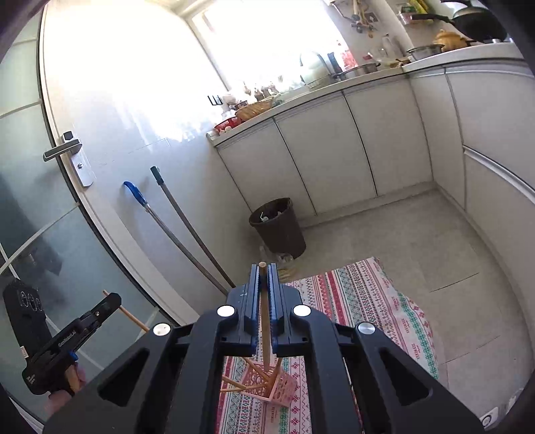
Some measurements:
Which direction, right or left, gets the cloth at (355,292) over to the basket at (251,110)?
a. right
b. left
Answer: b. left
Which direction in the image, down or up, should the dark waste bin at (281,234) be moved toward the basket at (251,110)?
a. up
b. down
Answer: a. up
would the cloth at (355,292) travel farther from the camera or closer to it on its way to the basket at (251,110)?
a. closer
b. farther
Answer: b. farther
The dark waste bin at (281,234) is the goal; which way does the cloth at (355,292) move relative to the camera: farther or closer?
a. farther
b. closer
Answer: a. farther
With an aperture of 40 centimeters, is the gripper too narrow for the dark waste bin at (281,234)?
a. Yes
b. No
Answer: b. No
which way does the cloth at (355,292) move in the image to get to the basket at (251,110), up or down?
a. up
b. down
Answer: a. up
